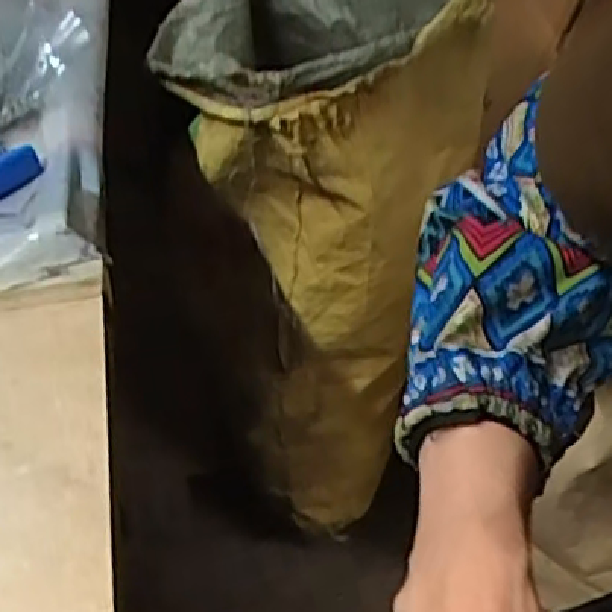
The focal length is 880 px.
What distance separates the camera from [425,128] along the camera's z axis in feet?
2.72

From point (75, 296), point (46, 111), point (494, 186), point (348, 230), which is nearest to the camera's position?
point (494, 186)

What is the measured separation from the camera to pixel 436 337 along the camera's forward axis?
1.177 feet

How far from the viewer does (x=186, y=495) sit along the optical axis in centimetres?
125.5

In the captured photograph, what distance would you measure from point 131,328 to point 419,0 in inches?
19.65

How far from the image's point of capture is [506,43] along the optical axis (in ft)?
3.46

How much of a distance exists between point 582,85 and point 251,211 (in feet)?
1.93

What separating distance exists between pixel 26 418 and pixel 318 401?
620 millimetres

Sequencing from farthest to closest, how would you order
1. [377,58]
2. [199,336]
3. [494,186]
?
1. [199,336]
2. [377,58]
3. [494,186]

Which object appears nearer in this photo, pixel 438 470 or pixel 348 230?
pixel 438 470

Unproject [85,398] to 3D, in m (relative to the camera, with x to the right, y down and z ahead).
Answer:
(-0.103, 0.043, 0.416)

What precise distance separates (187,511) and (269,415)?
0.34 m

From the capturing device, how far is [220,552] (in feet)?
3.85

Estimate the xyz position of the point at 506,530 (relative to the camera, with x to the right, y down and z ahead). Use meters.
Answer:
(0.070, 0.078, 0.306)

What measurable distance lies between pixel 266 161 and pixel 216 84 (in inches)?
3.40

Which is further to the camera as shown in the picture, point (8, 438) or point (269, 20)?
point (269, 20)

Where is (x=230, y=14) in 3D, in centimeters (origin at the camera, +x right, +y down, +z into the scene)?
(-7.8, -30.0, 91.8)

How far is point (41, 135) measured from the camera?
2.141 feet

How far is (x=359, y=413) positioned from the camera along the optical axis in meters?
1.05

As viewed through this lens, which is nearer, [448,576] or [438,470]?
[448,576]

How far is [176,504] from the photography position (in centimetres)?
125.3

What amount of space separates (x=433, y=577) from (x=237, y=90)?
529 mm

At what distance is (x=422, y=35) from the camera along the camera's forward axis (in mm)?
744
